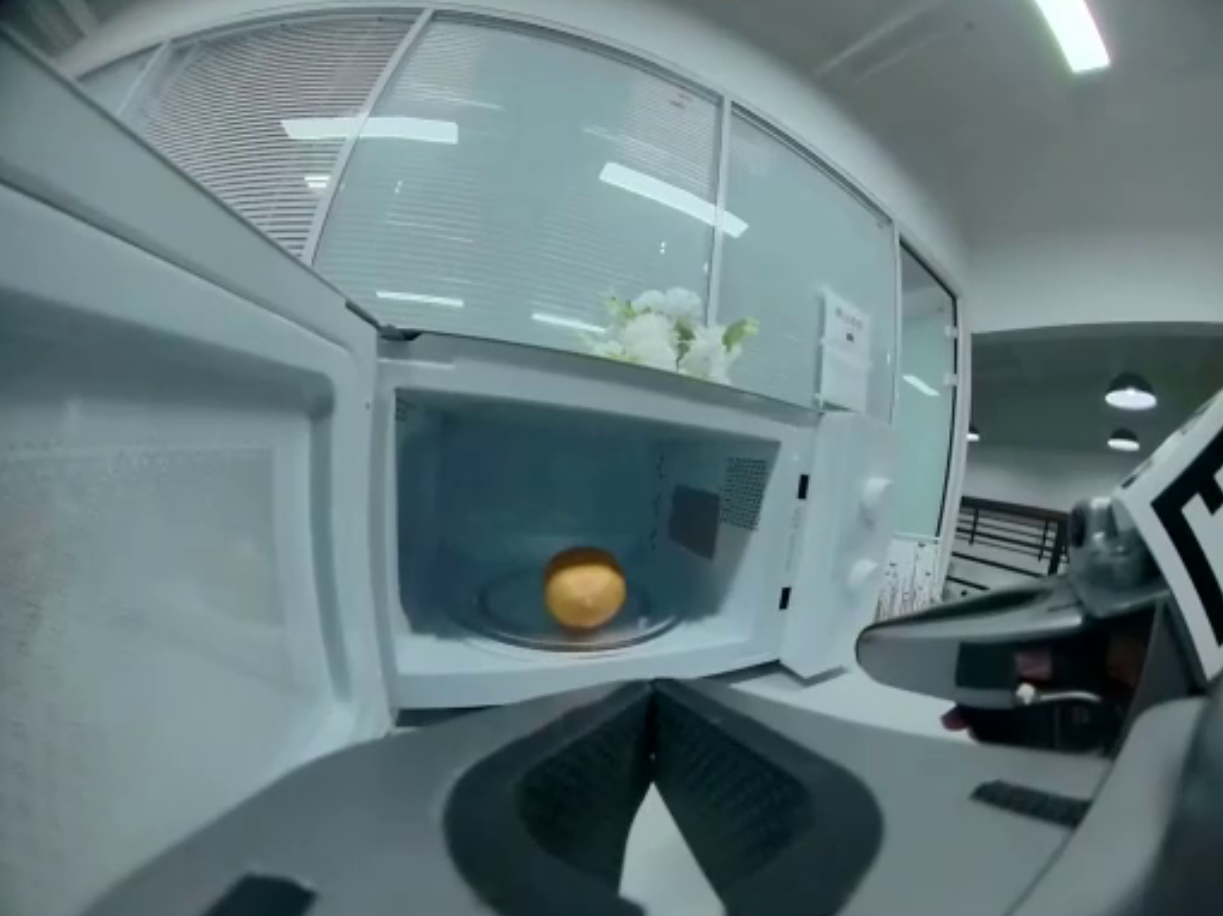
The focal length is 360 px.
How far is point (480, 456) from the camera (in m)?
0.431
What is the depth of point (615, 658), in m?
0.256
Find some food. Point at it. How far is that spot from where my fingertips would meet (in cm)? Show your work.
Where the fingertips would meet: at (673, 672), depth ≈ 11.0 cm
Food: at (586, 593), depth ≈ 25.9 cm
Ahead = object depth - fingertip depth = 25.9 - 11.0 = 14.9 cm
Right of the fingertips ≈ -5.3 cm
Down from the fingertips ≈ 1.0 cm
Distance = √(ahead² + right² + down²) = √(14.9² + (-5.3)² + 1.0²) = 15.8 cm
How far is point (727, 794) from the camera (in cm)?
7.2
